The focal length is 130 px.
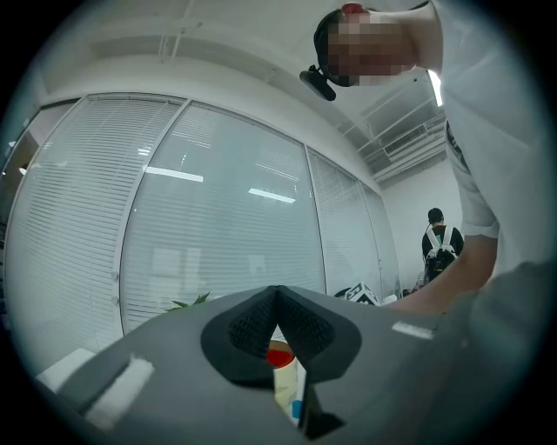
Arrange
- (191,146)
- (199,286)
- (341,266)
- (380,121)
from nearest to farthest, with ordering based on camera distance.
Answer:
(199,286), (191,146), (341,266), (380,121)

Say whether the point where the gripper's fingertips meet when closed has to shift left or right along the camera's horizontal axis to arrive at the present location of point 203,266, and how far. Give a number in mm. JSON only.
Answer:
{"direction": "left", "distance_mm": 336}

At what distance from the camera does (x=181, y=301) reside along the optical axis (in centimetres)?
41.4

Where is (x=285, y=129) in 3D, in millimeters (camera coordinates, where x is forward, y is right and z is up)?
(1132, 58, 906)

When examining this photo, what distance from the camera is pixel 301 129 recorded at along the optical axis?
132.9 cm

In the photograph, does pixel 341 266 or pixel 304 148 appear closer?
pixel 341 266

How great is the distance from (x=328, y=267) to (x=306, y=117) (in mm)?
1924

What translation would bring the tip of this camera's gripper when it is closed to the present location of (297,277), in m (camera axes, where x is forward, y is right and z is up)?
(0.620, 0.098, -0.273)

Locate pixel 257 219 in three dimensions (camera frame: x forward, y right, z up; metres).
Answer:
(0.712, -0.120, 0.014)

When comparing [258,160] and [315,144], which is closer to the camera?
[258,160]

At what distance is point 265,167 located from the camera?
2.823 ft

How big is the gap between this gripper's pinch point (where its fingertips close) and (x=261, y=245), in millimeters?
585

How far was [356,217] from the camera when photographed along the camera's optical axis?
1.33 m

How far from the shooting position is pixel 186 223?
518mm

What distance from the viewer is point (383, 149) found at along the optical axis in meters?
1.88

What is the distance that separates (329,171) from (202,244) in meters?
1.35

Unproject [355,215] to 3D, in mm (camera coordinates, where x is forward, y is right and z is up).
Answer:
(1334, 845, 77)

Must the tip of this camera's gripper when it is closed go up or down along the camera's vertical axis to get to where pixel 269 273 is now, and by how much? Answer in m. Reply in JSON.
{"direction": "down", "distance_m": 0.215}

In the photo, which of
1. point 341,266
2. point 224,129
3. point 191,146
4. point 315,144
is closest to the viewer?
point 191,146

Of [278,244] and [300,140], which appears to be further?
[300,140]

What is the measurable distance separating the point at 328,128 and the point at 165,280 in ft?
8.76

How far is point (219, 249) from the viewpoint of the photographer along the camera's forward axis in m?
0.57

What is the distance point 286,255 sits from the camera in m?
0.74

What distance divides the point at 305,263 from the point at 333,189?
0.84 meters

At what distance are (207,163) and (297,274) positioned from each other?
0.81 metres

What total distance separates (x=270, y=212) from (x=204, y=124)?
76.0cm

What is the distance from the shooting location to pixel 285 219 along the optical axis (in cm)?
80.9
